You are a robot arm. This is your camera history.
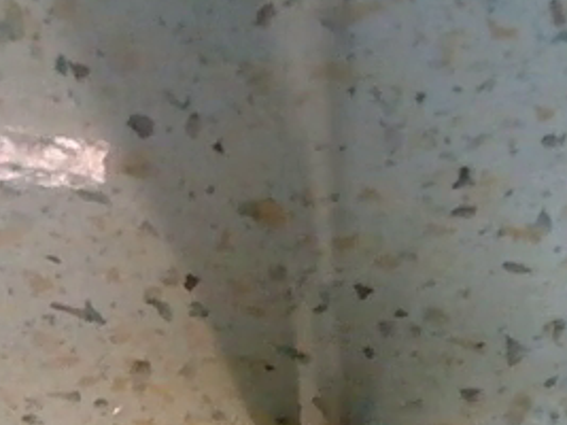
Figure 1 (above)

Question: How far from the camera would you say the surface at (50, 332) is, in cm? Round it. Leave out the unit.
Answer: 9

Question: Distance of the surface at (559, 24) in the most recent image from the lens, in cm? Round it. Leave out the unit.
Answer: 7

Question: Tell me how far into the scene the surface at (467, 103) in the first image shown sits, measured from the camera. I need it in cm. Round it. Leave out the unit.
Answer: 7

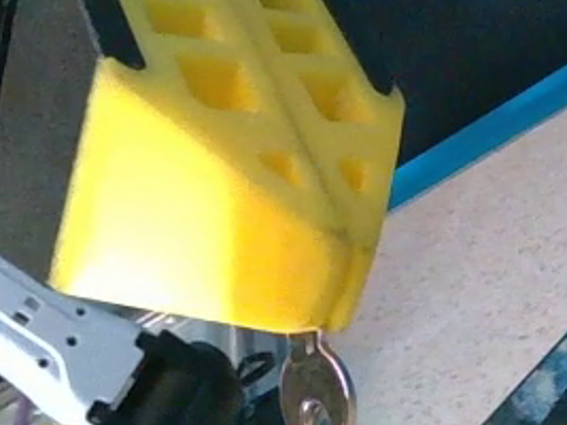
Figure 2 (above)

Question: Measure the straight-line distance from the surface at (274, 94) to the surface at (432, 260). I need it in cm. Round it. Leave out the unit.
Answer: 55

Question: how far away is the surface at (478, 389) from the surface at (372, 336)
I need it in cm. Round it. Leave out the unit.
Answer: 12

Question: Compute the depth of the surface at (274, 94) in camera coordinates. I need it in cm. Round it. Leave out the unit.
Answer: 11

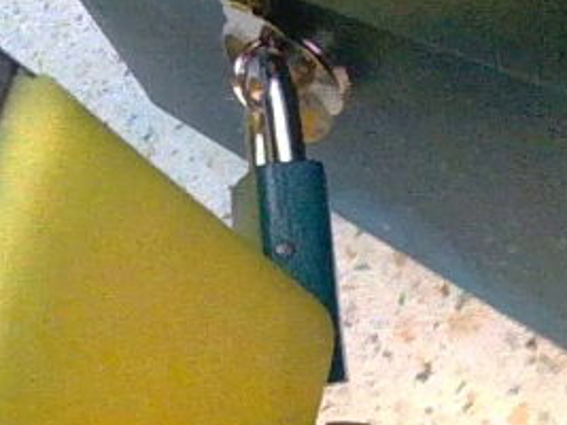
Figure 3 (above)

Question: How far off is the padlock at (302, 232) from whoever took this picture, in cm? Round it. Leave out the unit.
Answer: 9

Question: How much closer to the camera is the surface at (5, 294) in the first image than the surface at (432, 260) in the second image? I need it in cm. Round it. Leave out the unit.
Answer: 56

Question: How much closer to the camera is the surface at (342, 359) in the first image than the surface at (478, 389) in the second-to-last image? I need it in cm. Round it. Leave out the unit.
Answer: 44

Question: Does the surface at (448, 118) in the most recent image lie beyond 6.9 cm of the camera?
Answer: Yes

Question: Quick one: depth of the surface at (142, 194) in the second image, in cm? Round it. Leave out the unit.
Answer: 10

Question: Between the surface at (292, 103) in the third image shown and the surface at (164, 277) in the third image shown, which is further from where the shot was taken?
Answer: surface at (292, 103) in the third image shown

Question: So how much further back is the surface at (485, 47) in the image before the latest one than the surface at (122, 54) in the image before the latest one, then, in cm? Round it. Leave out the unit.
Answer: 64

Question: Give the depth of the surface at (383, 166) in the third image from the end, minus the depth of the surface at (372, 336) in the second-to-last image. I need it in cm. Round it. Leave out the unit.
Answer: -55

